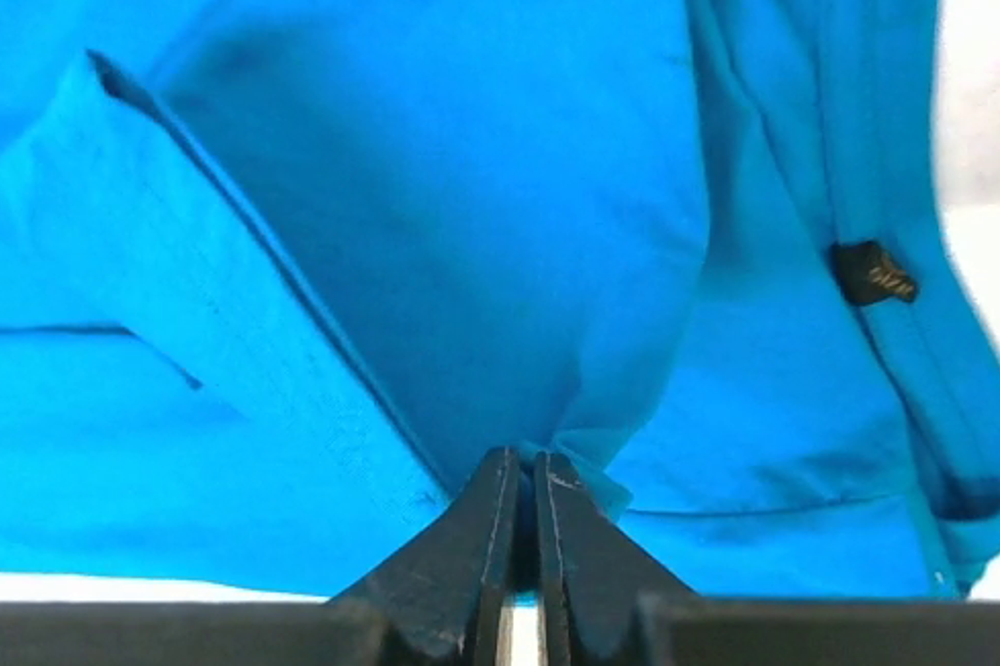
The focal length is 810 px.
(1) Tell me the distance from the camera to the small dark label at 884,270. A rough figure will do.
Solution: 19 cm
